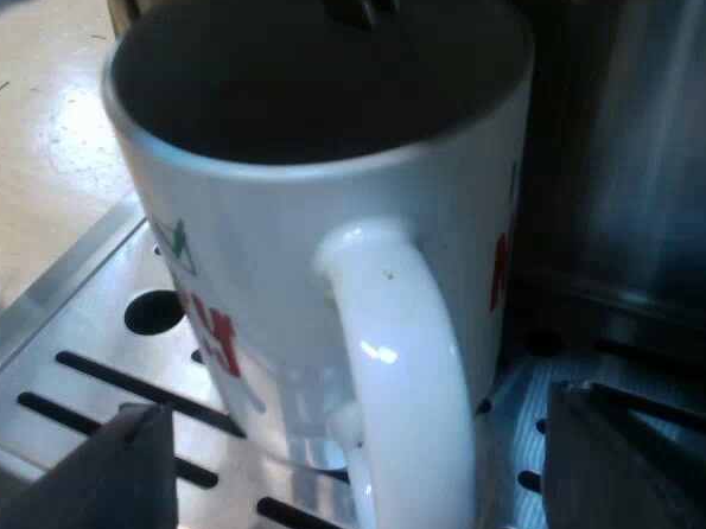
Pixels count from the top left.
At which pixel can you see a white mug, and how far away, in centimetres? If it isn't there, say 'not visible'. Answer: column 306, row 234, 12.0 centimeters
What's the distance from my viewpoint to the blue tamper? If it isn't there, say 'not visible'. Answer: not visible
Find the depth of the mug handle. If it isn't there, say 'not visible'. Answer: About 10.5 centimeters from the camera.
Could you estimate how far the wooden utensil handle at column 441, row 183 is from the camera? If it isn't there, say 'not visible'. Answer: not visible
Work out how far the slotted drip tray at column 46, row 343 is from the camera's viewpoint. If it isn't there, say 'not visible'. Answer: The slotted drip tray at column 46, row 343 sits about 21.7 centimeters away.
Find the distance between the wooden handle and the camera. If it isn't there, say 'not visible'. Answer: not visible
